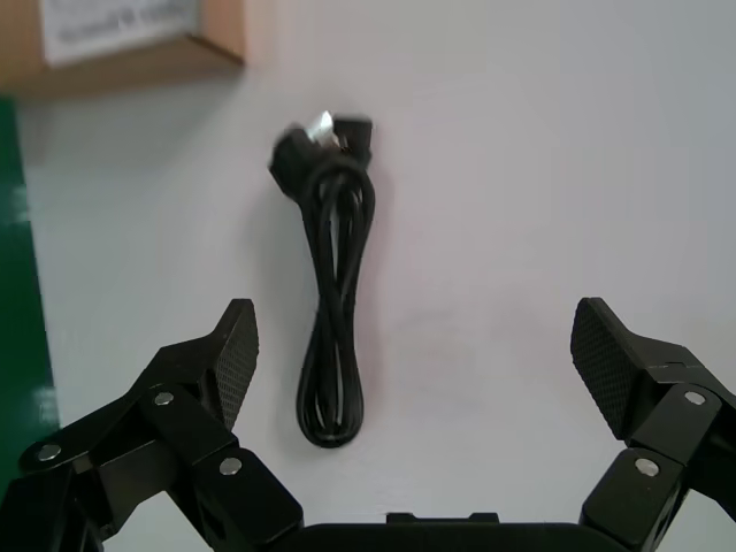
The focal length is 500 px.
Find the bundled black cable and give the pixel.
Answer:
(332, 289)

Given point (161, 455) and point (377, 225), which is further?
point (377, 225)

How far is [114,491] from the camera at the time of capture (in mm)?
98

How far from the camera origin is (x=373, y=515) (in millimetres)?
346

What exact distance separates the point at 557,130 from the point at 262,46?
0.19m

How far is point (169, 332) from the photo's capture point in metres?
0.38

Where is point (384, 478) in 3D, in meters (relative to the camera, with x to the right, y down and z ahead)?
(0.011, 0.139, 0.339)

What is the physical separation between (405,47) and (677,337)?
0.22 metres

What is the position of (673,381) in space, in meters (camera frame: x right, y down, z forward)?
(0.068, 0.024, 0.109)

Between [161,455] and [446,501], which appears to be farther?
[446,501]

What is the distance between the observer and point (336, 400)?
306 mm

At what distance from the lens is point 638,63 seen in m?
0.25

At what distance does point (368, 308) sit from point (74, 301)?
249 mm

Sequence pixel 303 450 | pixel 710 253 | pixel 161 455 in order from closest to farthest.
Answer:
pixel 161 455, pixel 710 253, pixel 303 450

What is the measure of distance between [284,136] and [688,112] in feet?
0.72

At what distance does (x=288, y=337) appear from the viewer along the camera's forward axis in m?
0.34

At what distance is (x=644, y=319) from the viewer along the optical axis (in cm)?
26.8

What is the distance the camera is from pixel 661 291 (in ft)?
0.86
